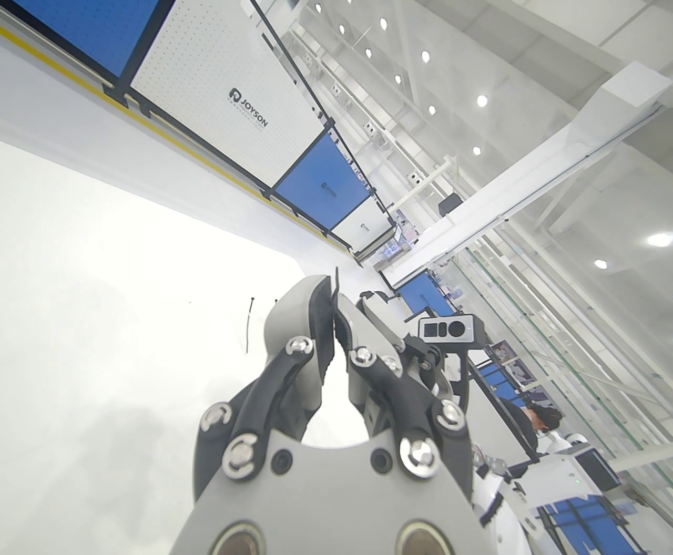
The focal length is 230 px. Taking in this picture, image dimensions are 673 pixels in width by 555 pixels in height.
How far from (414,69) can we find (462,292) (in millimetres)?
4268

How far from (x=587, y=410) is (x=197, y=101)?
6.696m

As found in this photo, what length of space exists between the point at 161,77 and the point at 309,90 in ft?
3.237

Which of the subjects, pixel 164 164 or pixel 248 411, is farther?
pixel 164 164

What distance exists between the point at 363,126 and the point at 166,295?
5940mm

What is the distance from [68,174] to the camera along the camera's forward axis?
12.50 inches

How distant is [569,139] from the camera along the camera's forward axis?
2.289m

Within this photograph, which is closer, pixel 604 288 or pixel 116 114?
pixel 116 114

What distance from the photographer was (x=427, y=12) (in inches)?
141.79

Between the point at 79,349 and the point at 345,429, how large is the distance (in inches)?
16.12

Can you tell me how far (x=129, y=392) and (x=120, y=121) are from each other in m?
1.785

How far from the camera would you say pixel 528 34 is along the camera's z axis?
2.778 m

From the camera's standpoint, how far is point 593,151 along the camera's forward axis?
85.11 inches

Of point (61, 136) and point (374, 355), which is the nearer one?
point (374, 355)

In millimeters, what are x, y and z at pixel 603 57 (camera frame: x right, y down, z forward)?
(2690, -2258, 2321)

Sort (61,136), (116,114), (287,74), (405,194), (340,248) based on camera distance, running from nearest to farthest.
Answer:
1. (61,136)
2. (116,114)
3. (287,74)
4. (340,248)
5. (405,194)

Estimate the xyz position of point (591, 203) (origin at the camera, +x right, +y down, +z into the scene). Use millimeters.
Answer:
(3333, -1043, 3002)

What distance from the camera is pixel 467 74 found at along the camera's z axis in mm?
3571

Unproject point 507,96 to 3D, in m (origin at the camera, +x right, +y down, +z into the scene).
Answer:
(2.438, -2.593, 3.243)

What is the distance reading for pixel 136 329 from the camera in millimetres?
277

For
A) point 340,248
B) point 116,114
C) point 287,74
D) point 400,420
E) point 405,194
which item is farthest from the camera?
point 405,194

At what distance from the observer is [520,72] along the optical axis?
2988mm

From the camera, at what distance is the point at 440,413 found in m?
0.070
